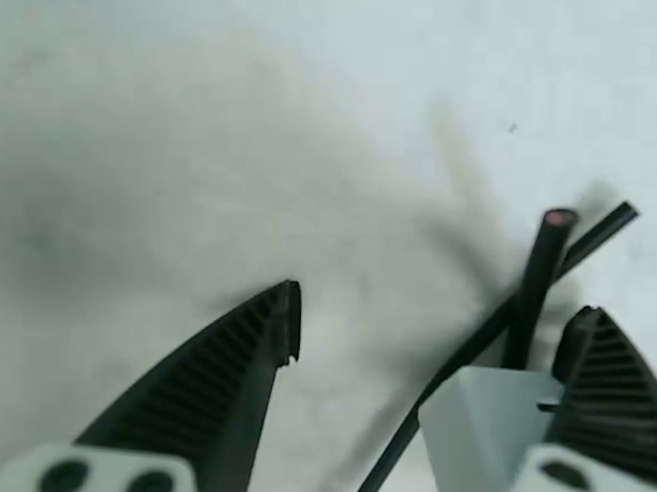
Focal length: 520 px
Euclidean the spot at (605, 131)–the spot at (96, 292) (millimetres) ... 120
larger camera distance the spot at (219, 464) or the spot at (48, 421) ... spot at (48, 421)
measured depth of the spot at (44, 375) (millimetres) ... 139
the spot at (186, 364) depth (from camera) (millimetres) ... 97
